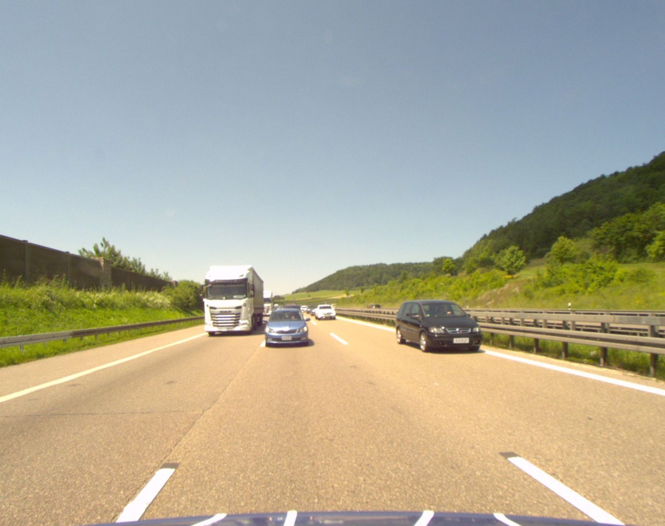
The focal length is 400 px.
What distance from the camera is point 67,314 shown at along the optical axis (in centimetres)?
2139

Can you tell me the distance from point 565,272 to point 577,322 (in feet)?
168

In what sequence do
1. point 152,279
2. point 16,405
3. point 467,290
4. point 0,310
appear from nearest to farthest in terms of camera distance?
point 16,405
point 0,310
point 152,279
point 467,290

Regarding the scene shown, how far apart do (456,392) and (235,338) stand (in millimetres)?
15129

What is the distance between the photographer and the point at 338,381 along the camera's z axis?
8551mm

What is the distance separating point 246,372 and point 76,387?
151 inches

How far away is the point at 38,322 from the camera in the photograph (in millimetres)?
18137

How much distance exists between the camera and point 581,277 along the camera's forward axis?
50.3m

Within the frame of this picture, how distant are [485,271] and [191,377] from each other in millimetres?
79315

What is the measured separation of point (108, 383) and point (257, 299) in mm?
17981

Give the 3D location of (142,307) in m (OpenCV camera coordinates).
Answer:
(-17.41, 4.03, 34.81)

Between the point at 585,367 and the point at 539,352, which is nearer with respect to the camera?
the point at 585,367

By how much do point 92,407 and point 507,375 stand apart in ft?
27.7

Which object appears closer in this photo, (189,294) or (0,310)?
(0,310)

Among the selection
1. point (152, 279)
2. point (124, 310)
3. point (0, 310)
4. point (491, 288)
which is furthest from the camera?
point (491, 288)

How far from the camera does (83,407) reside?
20.9ft

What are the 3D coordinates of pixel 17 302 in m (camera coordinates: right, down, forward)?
(-15.70, 1.91, 18.40)

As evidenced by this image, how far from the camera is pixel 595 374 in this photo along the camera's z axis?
939 cm

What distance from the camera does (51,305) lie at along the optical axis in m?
20.7

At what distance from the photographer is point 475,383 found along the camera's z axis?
818 cm

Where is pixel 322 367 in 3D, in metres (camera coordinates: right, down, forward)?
(-0.32, 2.80, 10.52)

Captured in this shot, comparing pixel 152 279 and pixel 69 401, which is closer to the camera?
pixel 69 401

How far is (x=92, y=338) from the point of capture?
56.6 ft
